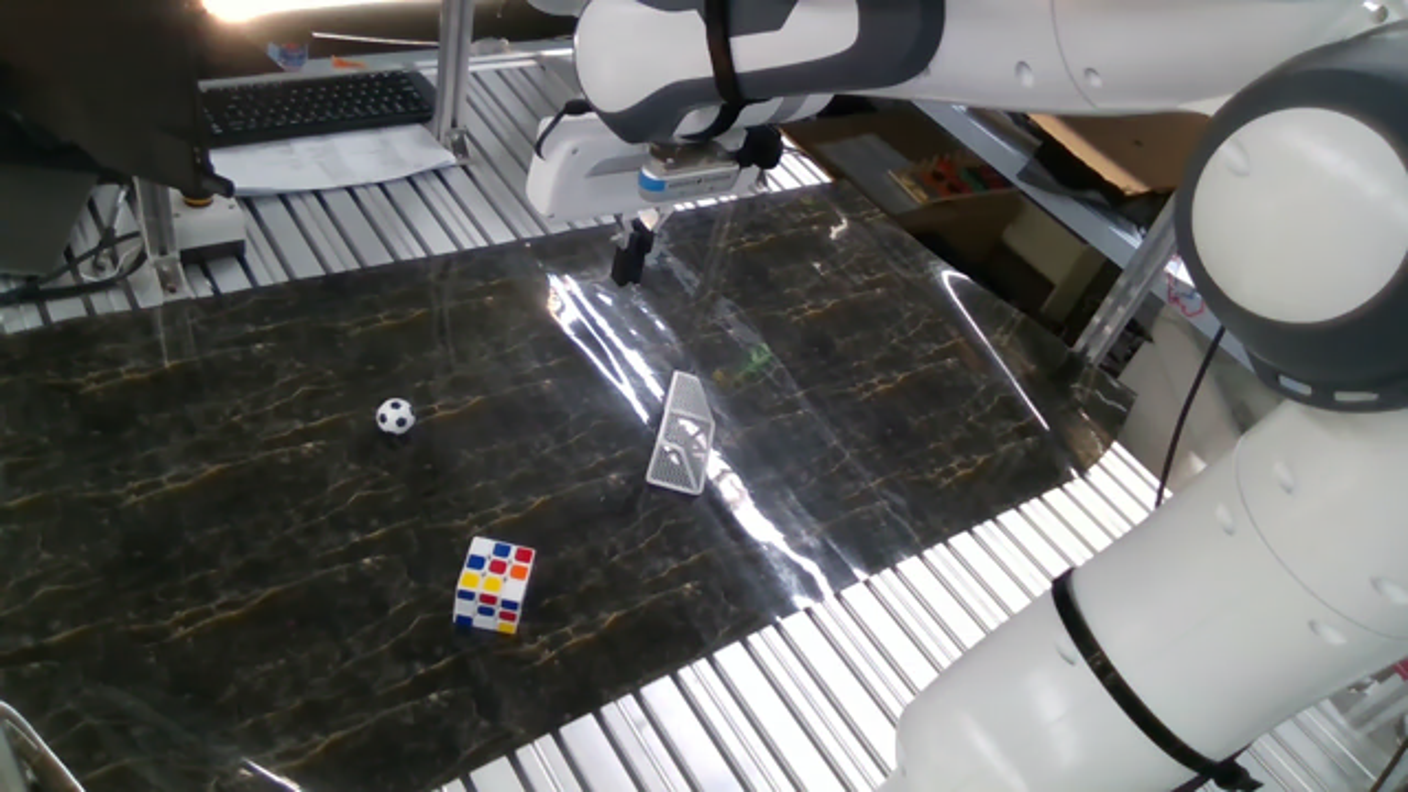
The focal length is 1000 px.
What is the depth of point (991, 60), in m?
0.446
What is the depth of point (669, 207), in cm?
82.8
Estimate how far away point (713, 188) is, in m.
0.828
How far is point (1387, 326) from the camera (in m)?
0.306
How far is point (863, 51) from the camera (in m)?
0.462
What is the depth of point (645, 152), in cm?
75.5
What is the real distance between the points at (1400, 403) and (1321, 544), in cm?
7.4
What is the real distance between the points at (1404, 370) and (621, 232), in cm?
60.4
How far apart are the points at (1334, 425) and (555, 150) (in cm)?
52.5
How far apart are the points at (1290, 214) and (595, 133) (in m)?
0.516
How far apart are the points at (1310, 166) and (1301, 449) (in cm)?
13.6
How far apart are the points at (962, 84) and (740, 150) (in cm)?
36.8
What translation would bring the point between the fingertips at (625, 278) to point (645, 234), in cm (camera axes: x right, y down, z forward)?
2.0, -3.2, -3.9
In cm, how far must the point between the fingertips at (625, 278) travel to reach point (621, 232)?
5.6
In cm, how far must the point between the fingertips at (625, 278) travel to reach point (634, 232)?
5.8
